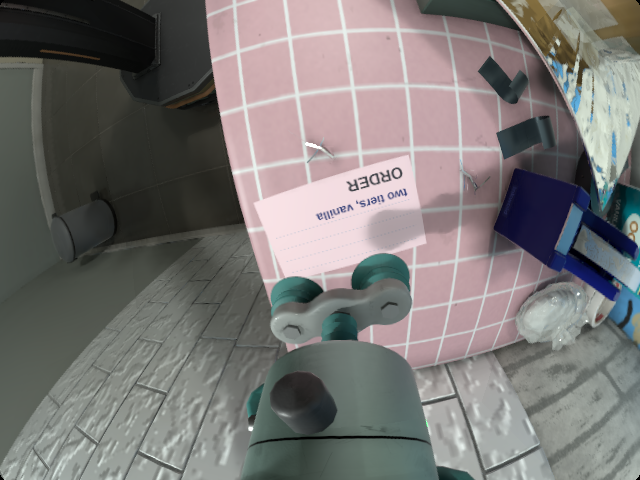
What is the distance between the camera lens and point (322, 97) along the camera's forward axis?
0.502 ft

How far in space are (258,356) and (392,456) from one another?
33.0cm

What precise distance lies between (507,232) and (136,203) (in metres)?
1.40

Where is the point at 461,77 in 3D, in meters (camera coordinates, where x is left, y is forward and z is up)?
(-0.113, 0.136, 0.129)

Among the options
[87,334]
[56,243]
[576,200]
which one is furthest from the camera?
[56,243]

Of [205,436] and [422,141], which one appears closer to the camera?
[422,141]

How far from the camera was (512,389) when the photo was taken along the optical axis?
7.09 inches

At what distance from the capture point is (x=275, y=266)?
0.21 metres

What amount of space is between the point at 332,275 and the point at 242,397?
0.21 meters

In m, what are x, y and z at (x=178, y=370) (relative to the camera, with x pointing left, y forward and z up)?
(0.220, 0.288, -0.203)

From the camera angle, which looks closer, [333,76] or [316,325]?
[316,325]

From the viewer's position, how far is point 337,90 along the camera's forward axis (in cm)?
15.0

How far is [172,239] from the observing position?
950mm

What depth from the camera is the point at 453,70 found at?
135 mm

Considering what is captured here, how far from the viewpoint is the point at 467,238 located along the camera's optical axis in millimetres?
187

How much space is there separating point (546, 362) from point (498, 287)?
16.6 cm

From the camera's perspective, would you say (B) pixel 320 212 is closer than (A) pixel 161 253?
Yes

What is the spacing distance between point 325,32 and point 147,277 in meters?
0.81

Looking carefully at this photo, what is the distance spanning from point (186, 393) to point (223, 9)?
1.438 feet

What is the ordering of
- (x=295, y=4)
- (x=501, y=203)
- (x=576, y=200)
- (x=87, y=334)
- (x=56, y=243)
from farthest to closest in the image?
1. (x=56, y=243)
2. (x=87, y=334)
3. (x=501, y=203)
4. (x=295, y=4)
5. (x=576, y=200)

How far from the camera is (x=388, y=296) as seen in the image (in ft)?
0.33

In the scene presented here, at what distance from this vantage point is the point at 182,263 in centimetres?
68.8

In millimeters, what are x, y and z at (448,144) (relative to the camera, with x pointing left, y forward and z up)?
(-101, 159, 75)
